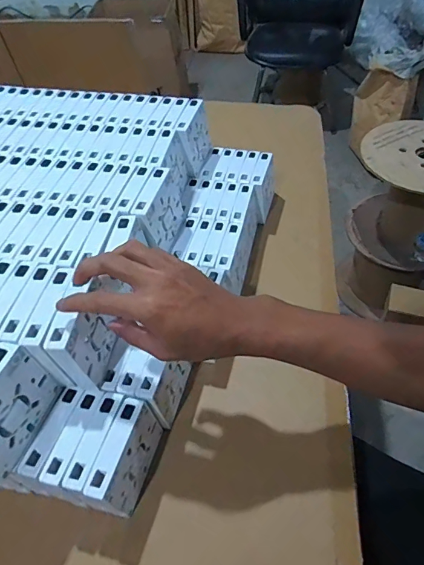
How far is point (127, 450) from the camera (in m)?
0.389
